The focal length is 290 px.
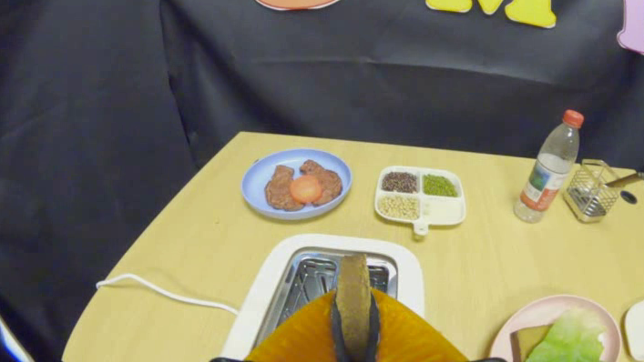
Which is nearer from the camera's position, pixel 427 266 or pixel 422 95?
pixel 427 266

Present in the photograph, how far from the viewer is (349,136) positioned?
0.81m

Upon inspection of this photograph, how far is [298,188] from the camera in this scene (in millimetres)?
508

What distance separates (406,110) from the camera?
73.2 cm

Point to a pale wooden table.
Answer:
[486, 258]

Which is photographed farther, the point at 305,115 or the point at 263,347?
the point at 305,115

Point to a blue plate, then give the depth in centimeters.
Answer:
(296, 184), 52.0 centimeters

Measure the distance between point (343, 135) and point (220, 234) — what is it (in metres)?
0.49

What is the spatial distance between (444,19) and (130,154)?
0.89m

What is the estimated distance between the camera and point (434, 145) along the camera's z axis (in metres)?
0.78

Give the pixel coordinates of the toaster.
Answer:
[324,281]

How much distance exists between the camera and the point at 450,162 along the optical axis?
2.053 feet

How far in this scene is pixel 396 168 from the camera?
0.57 metres

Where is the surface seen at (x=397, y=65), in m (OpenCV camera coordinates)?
(0.182, -0.331, 0.665)

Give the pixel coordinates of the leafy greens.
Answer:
(567, 354)

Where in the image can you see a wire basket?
[592, 191]

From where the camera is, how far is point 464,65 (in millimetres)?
623

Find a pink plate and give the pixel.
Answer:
(612, 326)

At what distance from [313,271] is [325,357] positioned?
0.454 ft

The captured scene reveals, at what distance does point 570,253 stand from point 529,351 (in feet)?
0.80

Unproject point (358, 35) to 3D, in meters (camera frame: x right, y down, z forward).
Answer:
(0.078, -0.408, 0.635)

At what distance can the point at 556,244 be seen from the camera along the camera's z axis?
1.235 feet

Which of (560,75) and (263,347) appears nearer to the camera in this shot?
(263,347)
